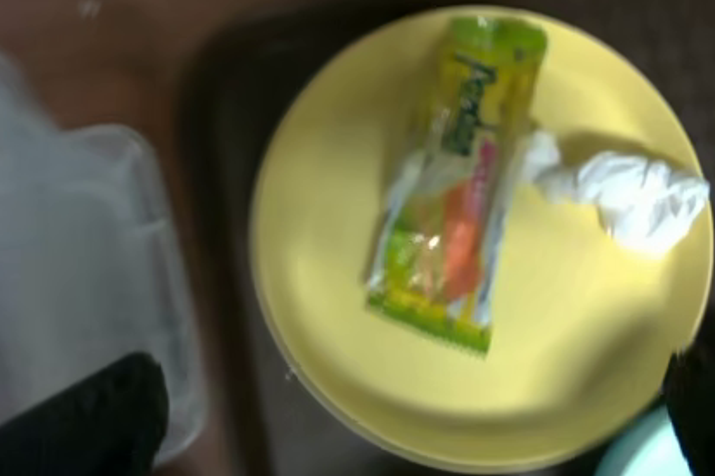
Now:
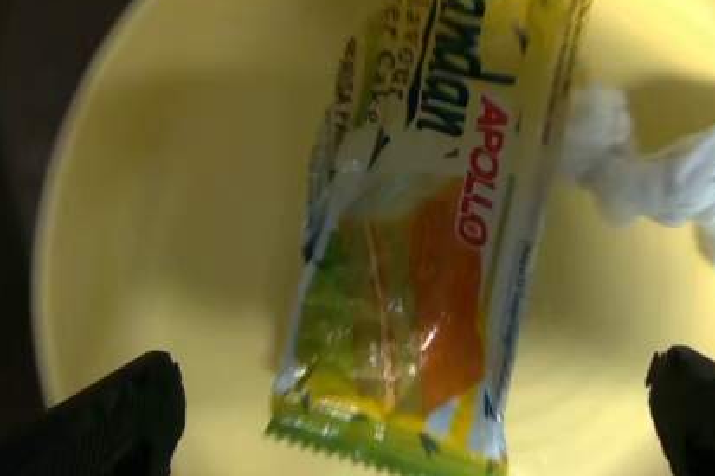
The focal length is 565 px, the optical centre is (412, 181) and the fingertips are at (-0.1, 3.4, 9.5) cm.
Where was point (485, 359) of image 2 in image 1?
[480, 273]
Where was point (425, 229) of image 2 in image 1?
[450, 204]
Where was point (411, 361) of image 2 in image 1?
[441, 274]
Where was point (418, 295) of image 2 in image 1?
[446, 237]
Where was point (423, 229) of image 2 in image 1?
[449, 204]
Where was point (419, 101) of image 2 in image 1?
[449, 138]
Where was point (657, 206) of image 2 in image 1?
[569, 194]
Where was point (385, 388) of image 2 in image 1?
[428, 288]
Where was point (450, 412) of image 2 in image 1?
[461, 302]
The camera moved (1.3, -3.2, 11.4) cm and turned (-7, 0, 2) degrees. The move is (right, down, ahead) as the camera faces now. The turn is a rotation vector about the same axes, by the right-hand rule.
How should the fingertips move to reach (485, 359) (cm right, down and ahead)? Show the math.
Same point in image 1: (480, 273)
Lens distortion: small
Corrected for the turn = (480, 273) rotated by (7, 0, -2) degrees = (481, 201)
Parallax in y = 201 - 359 = -158 px
Pixels from centre = 201 - 181 = 20 px
Depth = (focal length · move down - pixels from centre · move ahead) / parallax = (565 · (-3.2) - 20 · 11.4) / (-158) = (-1808 - 228) / (-158) = -2036 / (-158) = 12.9 cm
Right of the camera = (x - centre x) · depth / focal length = (485 - 412) · 12.9 / 565 = 1.7 cm
Down from the camera = (y - centre y) · depth / focal length = (359 - 181) · 12.9 / 565 = 4.1 cm
Offset = (right, down, depth) - fingertips = (1.7, 4.1, 12.9) - (-0.1, 3.4, 9.5) = (1.8, 0.7, 3.4) cm
Between the fingers? no
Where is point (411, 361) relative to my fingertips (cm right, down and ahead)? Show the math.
Same point in image 1: (441, 274)
Lens distortion: small
Corrected for the turn = (441, 274) rotated by (7, 0, -2) degrees = (443, 203)
Parallax in y = 203 - 361 = -158 px
Pixels from centre = 203 - 181 = 22 px
Depth = (focal length · move down - pixels from centre · move ahead) / parallax = (565 · (-3.2) - 22 · 11.4) / (-158) = (-1808 - 250.8) / (-158) = -2058.8 / (-158) = 13.0 cm
Right of the camera = (x - centre x) · depth / focal length = (411 - 412) · 13.0 / 565 = 0.0 cm
Down from the camera = (y - centre y) · depth / focal length = (361 - 181) · 13.0 / 565 = 4.1 cm
Offset = (right, down, depth) - fingertips = (0.0, 4.1, 13.0) - (-0.1, 3.4, 9.5) = (0.1, 0.7, 3.5) cm
Between the fingers? no
